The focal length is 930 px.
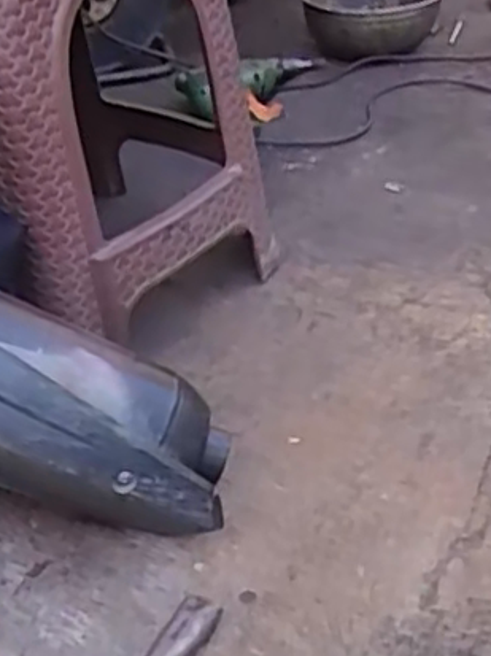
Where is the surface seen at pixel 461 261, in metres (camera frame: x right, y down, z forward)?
(0.247, -0.076, 1.054)

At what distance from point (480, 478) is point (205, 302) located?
0.41 meters

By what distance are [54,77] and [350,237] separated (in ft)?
1.47

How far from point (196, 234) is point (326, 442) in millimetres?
257

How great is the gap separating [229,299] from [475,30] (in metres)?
1.04

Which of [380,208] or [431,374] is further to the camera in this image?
[380,208]

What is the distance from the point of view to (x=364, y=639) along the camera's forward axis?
0.68m

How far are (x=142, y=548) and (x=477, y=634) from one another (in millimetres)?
275

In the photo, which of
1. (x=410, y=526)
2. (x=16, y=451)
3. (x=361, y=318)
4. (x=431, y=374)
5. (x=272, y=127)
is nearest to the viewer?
(x=16, y=451)

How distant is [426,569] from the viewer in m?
0.72

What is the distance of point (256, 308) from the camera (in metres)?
1.05

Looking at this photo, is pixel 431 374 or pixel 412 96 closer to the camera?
pixel 431 374

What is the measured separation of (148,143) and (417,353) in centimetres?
47.8

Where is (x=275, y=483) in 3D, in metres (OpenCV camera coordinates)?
(0.027, 0.137, 0.814)

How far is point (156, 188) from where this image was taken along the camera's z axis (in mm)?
1232

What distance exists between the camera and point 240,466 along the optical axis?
838 millimetres

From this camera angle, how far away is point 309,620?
0.70 m

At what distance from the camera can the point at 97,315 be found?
0.92 metres

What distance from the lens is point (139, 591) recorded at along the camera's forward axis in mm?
736

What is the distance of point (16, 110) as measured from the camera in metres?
0.79

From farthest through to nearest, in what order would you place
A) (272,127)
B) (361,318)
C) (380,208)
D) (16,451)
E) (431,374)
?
1. (272,127)
2. (380,208)
3. (361,318)
4. (431,374)
5. (16,451)

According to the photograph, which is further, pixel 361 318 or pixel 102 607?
pixel 361 318

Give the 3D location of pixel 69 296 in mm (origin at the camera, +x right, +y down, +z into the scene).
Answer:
(-165, -30, 876)
